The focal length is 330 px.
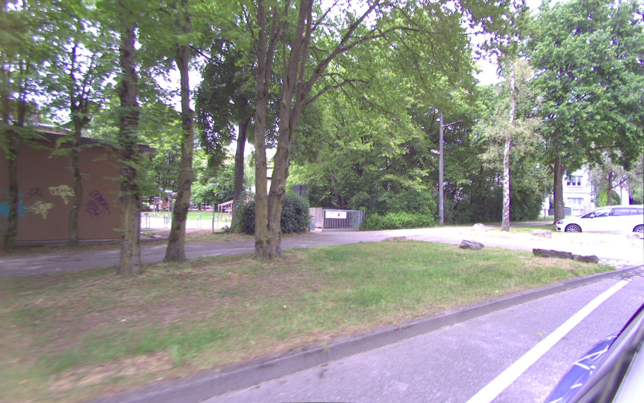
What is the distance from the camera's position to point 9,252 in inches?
379

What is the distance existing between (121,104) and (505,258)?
8621mm

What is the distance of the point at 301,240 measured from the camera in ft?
44.5

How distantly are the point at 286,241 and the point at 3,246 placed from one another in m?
8.76

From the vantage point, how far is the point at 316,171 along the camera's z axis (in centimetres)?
2337

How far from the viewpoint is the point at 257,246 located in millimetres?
8096

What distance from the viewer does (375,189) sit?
74.7ft

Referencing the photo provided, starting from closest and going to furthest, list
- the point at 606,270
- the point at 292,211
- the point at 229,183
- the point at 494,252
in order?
the point at 606,270
the point at 494,252
the point at 292,211
the point at 229,183

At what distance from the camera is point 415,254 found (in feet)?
29.4

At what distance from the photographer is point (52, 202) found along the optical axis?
1214 cm

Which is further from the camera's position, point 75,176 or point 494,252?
point 75,176

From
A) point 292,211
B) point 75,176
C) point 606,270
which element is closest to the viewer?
point 606,270

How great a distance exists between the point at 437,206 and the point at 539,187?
1319 cm

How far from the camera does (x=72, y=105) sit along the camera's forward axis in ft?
35.3

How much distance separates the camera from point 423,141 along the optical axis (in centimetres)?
2265

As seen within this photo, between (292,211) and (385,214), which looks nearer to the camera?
(292,211)

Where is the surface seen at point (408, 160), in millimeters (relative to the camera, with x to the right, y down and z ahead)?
(7494, -2956, 27386)

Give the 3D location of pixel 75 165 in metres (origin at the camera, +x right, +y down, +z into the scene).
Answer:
(-9.14, -1.17, 12.58)

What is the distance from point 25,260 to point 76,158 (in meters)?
5.39

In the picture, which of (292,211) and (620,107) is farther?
(620,107)

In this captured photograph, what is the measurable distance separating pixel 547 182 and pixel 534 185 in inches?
147

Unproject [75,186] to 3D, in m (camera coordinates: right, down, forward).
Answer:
(-7.75, -0.33, 10.66)

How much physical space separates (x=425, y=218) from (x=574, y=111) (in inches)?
374
